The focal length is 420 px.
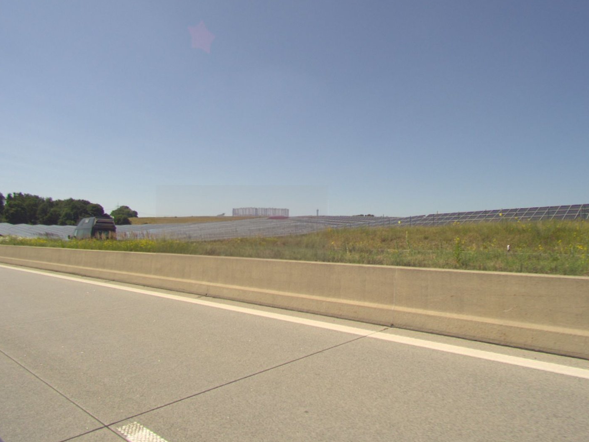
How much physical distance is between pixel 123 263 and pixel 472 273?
1063cm

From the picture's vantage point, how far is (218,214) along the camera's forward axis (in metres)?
32.1

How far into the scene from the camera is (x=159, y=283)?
11.2 m

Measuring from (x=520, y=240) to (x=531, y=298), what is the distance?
1000 inches

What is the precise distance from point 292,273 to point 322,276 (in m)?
0.71

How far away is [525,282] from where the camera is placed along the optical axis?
5.18 m

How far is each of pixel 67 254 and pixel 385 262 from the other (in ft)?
43.9

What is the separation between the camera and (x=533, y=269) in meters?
5.81

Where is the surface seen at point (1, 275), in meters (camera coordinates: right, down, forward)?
(-11.04, 2.00, 16.24)

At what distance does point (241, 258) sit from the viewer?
9.64 m

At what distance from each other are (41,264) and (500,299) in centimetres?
1850

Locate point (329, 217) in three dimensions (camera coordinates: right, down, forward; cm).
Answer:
(211, -24, 2518)

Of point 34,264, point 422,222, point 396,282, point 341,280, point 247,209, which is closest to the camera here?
point 396,282

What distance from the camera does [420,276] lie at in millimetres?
6175

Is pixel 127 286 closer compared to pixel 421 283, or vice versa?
pixel 421 283

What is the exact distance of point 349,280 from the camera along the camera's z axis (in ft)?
23.0

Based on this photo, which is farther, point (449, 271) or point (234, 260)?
point (234, 260)

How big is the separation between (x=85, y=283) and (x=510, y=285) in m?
11.9

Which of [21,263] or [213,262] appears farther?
[21,263]

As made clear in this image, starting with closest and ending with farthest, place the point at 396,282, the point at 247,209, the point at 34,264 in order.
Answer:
the point at 396,282
the point at 34,264
the point at 247,209

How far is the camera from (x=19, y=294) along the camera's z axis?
10641mm

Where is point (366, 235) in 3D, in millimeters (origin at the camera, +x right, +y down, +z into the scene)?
(6533, 1265, 37227)

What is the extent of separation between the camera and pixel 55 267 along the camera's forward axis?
16.9m
